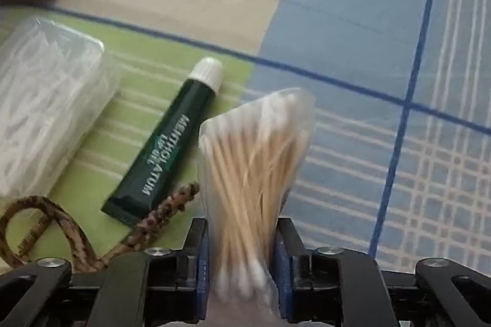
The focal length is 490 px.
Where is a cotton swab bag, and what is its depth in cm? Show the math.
Position in the image: (252, 165)
Edges: (218, 296), (264, 95)
Apparent size = √((264 - 218)² + (296 - 95)²) = 206 px
Real size ≈ 6.1 cm
Depth = focal length × real size / apparent size = 490 × 6.1 / 206 = 14.5 cm
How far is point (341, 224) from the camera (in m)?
0.200
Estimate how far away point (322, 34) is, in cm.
24.1
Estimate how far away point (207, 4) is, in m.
0.252
